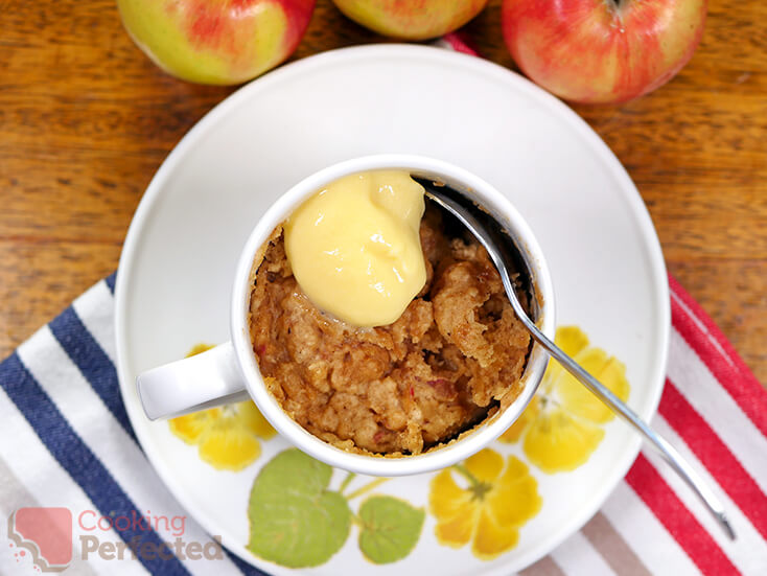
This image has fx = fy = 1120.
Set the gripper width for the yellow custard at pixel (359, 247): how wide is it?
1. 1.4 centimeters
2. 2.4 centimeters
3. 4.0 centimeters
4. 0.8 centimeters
3
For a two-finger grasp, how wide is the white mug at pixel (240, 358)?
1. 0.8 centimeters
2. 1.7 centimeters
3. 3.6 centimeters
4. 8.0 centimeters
4
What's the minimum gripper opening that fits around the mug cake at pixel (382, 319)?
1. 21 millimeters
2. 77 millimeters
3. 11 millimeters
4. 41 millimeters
2
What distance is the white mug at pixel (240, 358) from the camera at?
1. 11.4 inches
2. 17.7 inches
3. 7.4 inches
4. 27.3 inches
1
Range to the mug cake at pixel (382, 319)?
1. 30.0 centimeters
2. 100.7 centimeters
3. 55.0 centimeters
1
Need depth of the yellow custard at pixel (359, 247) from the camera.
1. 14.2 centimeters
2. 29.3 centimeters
2
